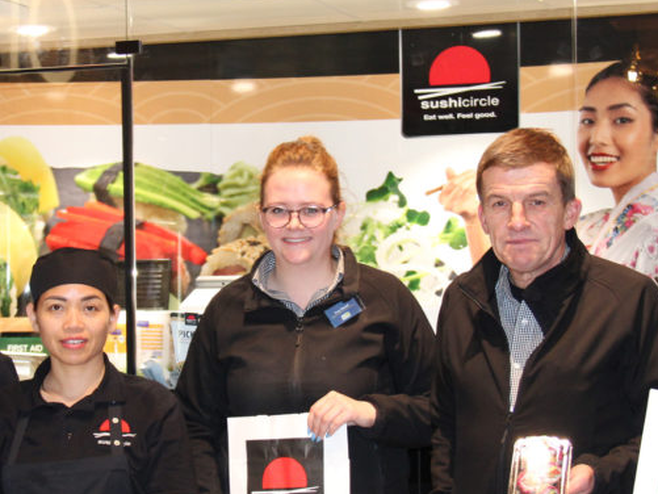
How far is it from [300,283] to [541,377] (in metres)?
0.64

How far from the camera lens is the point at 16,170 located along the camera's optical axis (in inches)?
189

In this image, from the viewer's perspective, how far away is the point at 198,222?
16.7 feet

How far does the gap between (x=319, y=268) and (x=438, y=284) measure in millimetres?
2203

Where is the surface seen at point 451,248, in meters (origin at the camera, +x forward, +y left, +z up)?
(4.79, -0.51, -0.01)

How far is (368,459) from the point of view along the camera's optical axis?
2614 millimetres

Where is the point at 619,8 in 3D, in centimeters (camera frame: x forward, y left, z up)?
(434, -107, 88)

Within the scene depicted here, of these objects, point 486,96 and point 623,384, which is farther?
point 486,96

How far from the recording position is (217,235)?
16.9ft

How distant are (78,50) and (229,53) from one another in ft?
2.44

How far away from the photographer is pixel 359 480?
2.60 m

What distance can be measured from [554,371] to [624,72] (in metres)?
2.32

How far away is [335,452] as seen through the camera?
257cm

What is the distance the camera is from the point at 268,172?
103 inches

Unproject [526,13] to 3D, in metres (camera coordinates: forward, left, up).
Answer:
(4.44, -0.75, 0.89)

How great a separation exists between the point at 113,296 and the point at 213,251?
101 inches

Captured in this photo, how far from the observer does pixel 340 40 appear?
16.5 feet

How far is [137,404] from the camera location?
253 cm

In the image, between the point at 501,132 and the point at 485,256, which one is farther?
the point at 501,132

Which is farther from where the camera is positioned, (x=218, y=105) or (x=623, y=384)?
(x=218, y=105)

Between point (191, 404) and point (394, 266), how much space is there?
225 centimetres
